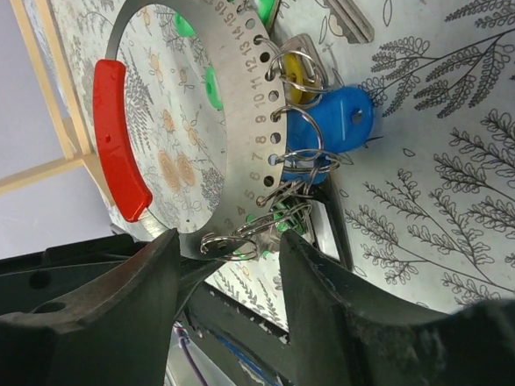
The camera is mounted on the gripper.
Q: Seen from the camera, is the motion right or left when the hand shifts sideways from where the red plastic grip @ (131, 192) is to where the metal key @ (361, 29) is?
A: right
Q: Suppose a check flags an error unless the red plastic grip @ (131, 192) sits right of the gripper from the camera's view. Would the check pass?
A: no
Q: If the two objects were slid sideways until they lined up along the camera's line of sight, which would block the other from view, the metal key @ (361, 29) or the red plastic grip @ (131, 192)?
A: the metal key
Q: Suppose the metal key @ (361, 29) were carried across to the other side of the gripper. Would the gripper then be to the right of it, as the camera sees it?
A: yes
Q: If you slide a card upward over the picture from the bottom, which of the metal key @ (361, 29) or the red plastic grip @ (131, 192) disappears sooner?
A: the red plastic grip
